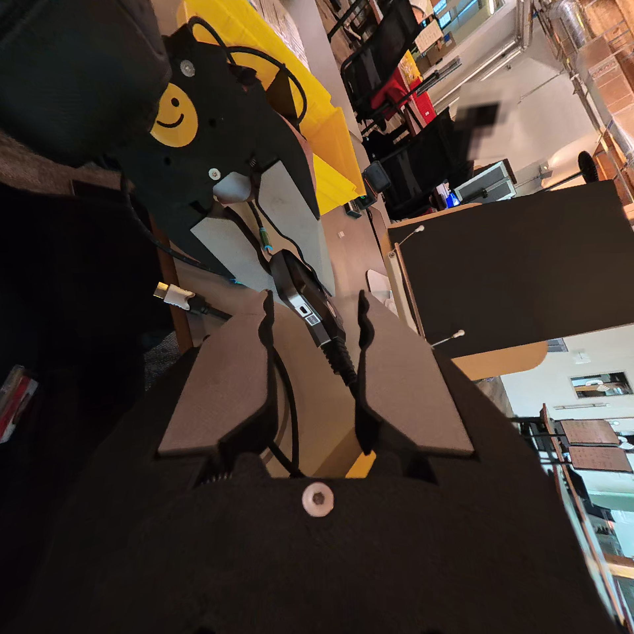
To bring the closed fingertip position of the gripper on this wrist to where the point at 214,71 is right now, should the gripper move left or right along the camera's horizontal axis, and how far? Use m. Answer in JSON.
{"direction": "left", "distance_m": 0.047}

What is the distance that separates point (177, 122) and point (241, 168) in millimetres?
34

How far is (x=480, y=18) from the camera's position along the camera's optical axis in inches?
194.96

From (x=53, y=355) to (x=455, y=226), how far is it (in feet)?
2.170

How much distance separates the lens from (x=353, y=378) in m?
0.175

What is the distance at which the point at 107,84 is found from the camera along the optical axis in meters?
0.062

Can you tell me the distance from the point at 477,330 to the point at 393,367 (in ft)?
1.631

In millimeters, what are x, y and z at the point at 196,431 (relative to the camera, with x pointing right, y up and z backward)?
(-30, -28, -65)

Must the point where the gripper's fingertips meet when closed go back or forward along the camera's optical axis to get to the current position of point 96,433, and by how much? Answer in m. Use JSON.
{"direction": "forward", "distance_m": 0.143}

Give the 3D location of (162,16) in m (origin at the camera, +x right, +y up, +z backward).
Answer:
(-0.221, 0.432, -0.382)

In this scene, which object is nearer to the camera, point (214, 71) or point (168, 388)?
point (168, 388)

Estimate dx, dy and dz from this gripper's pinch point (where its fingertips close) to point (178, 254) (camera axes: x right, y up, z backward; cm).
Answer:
(-14.5, 5.2, -12.7)

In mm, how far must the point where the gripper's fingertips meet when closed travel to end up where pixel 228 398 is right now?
90

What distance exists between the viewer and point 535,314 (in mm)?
491

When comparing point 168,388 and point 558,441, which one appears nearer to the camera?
point 168,388

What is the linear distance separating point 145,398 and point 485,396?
0.313 feet

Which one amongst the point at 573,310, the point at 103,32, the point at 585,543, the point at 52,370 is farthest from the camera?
the point at 585,543

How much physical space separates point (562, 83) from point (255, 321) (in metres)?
7.785

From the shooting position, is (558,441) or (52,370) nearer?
(52,370)

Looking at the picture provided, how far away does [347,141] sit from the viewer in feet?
1.712

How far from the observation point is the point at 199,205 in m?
0.161

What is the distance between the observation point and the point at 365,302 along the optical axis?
0.122 metres

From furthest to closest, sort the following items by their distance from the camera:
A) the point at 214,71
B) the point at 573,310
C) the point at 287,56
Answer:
the point at 573,310 > the point at 287,56 > the point at 214,71

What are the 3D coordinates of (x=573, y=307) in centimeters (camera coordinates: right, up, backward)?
(47.0, 1.7, -48.9)

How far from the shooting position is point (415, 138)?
7.045 ft

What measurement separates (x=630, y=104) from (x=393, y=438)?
628.1 centimetres

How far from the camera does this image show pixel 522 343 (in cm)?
48.3
